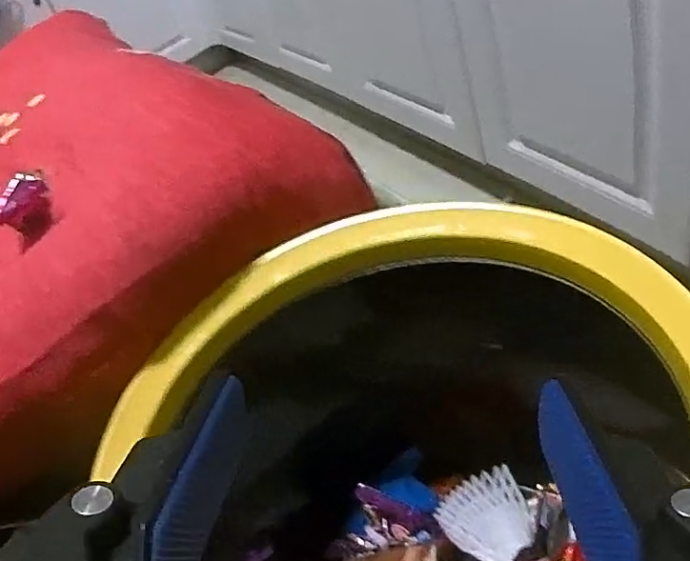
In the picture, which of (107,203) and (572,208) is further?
(572,208)

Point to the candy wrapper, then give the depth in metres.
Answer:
[21, 197], 0.273 metres

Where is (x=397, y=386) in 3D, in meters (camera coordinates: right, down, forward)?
(0.032, 0.065, 0.354)

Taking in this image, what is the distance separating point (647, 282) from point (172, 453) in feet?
0.657

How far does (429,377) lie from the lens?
0.349 metres

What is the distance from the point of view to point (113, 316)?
0.260 meters

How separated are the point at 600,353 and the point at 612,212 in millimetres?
574

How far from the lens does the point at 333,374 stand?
1.104 feet

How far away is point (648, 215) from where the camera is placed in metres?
0.689

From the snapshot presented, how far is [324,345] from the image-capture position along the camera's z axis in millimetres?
323

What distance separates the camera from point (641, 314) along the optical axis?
21.7 cm

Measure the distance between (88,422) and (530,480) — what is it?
27.7 centimetres

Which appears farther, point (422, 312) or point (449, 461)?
point (449, 461)

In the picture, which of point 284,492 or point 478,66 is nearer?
point 284,492

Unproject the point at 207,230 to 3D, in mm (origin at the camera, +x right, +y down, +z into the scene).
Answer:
(-67, -24, 280)

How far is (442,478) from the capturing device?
16.20 inches

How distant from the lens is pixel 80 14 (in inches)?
25.41

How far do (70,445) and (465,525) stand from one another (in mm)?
242
